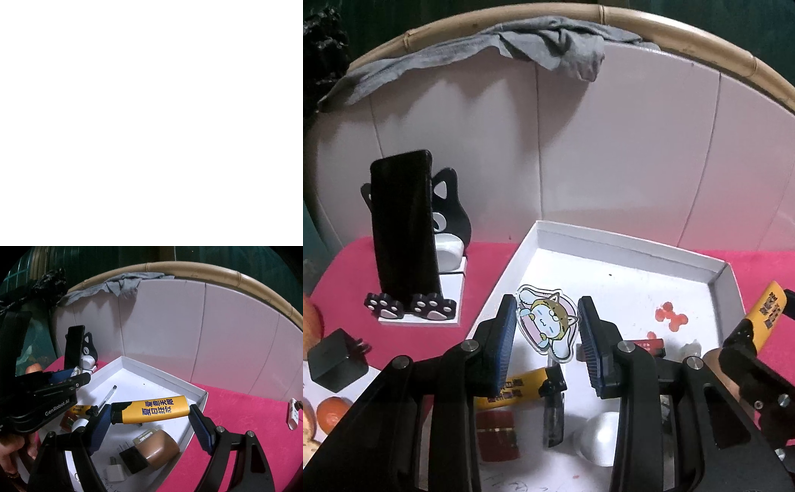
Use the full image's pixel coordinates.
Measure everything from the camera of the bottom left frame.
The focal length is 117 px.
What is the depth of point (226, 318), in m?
0.181
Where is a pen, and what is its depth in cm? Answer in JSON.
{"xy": [107, 395], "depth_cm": 26.3}
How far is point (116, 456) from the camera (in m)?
0.158
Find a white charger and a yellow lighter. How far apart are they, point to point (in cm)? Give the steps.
White charger: pixel (115, 471), depth ≈ 11.9 cm
Yellow lighter: pixel (155, 409), depth ≈ 10.5 cm
Difference across the image ≈ 12.1 cm
Depth difference = 11.9 − 10.5 = 1.4 cm
Total distance = √(difference across the image² + depth difference²) = √(12.1² + 1.4²) = 12.2 cm
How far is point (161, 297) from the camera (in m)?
0.205
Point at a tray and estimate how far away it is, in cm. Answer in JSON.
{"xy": [161, 372], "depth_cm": 27.5}
